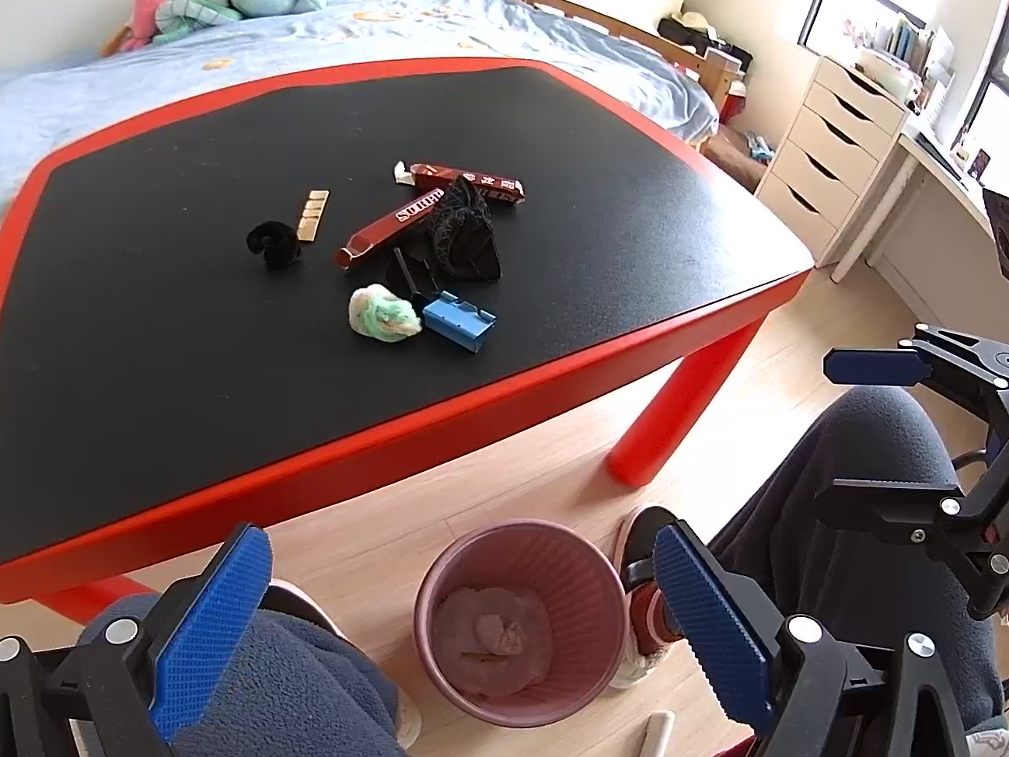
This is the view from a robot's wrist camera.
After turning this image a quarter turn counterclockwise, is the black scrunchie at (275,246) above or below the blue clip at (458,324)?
Below.
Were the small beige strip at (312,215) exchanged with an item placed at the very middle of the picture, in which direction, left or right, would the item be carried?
Left.
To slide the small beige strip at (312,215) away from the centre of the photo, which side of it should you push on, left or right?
Right.
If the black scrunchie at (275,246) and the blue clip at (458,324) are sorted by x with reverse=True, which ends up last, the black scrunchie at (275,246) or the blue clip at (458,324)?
The black scrunchie.
